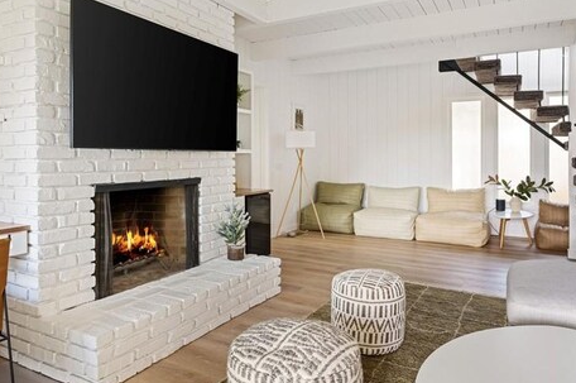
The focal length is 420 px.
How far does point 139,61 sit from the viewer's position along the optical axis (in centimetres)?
264

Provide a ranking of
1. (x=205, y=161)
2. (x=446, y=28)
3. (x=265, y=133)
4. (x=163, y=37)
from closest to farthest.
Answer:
(x=163, y=37), (x=205, y=161), (x=446, y=28), (x=265, y=133)

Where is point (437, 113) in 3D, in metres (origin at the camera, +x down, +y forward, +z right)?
(-1.21, 6.36, 2.31)

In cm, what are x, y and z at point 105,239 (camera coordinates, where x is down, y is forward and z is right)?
(30, 271, -116)

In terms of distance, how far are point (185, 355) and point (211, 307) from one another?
391 mm

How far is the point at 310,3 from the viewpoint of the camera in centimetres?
364

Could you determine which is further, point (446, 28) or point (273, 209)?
point (273, 209)

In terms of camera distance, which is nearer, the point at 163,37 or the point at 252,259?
the point at 163,37

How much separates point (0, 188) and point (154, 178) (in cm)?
90

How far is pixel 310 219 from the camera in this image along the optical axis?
6.56m

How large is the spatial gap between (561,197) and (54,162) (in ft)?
20.0

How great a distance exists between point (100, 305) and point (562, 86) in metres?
6.11

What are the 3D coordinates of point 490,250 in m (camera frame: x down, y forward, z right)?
(0.73, 5.18, 2.52)

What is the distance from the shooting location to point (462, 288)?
3.68 metres

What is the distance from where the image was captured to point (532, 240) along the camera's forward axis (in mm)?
5629

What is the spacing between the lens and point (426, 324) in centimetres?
287

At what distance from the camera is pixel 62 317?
2.32m

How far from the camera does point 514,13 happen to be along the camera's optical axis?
382 centimetres

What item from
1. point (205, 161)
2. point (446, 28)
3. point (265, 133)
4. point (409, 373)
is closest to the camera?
point (409, 373)

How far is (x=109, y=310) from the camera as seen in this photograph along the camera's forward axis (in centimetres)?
244

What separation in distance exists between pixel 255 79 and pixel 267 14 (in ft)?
5.52

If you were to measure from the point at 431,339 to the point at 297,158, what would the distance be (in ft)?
14.0

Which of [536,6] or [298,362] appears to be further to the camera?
[536,6]
